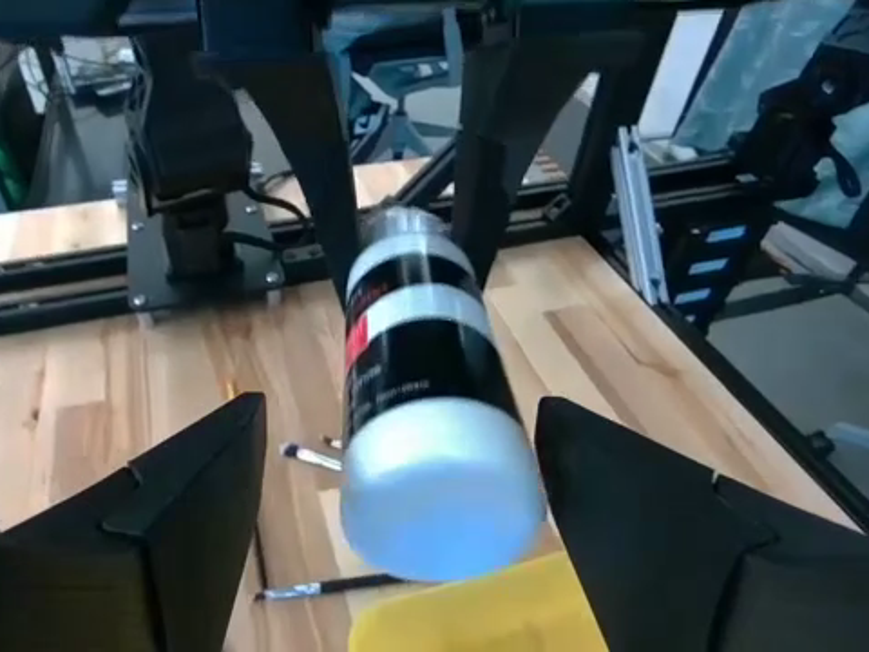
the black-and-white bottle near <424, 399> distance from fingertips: 14 millimetres
